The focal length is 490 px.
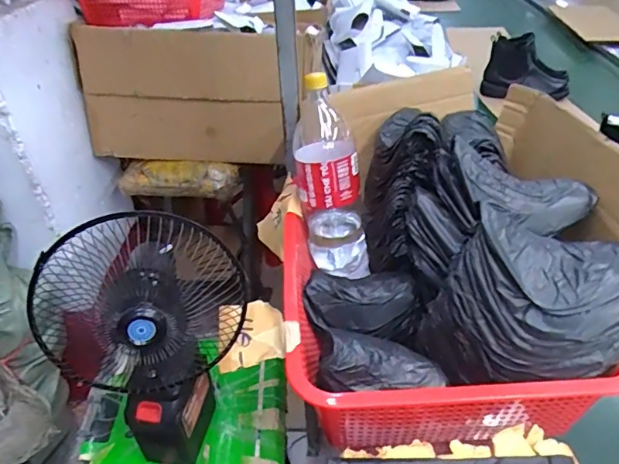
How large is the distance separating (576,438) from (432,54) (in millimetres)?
1083

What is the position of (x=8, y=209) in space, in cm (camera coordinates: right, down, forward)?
(-70.4, -5.2, 114.6)

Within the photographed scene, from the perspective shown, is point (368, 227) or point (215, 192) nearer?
point (368, 227)

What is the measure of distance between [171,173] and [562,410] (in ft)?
3.52

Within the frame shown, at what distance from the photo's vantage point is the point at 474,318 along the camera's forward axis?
50.2cm

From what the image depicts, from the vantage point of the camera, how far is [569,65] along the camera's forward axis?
6.444 feet

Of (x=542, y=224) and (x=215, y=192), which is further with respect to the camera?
(x=215, y=192)

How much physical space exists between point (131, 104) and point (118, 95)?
0.118 ft

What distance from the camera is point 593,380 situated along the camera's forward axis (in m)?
0.48

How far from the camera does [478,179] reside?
1.829ft

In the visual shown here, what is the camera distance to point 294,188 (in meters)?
0.79

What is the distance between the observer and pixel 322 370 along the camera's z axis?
1.710 ft

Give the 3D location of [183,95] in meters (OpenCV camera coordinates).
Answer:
(-0.321, -0.349, 1.250)

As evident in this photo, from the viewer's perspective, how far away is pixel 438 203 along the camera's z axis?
1.949 feet

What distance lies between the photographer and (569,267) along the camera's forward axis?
0.47 metres

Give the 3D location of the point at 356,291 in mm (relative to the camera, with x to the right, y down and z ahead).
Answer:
(60, 77, 627)

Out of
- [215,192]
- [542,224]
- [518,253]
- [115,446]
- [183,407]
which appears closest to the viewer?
[518,253]

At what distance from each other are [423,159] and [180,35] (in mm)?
837

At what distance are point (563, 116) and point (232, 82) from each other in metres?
0.81

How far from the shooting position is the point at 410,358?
0.56 meters

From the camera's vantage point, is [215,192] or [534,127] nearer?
[534,127]

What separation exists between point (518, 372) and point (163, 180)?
104.3 cm

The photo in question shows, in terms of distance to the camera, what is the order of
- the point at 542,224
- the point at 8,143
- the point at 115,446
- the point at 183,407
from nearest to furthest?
the point at 542,224 → the point at 183,407 → the point at 115,446 → the point at 8,143
